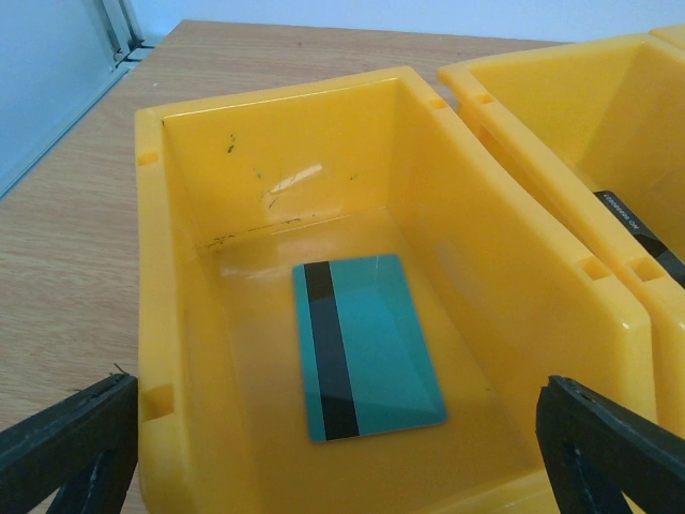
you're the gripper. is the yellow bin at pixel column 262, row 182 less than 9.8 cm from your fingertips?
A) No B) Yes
A) No
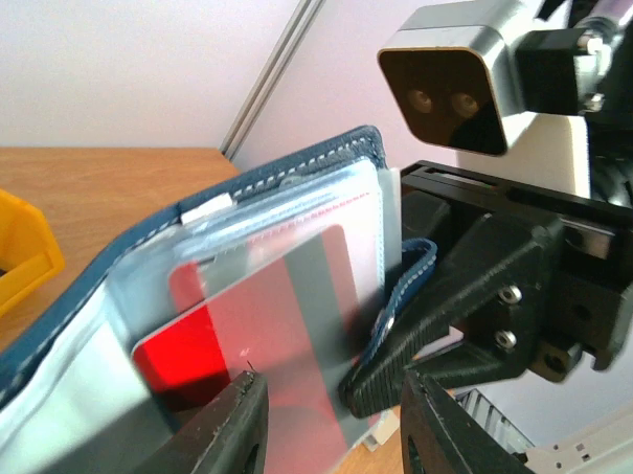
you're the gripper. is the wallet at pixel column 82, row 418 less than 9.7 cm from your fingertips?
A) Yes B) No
A) Yes
